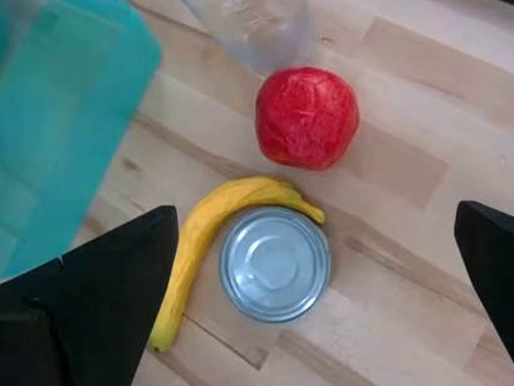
the yellow banana horizontal side vs hand	Left
shift to point the gripper at the silver can	Left 1 inch; down 5 inches
gripper advance to level with the yellow banana	7 inches
finger-to-red apple gap	7 inches
Vertical TCP aim correction toward the yellow banana (wrist cam)	Down
the silver can axial distance ahead of gripper	7 inches
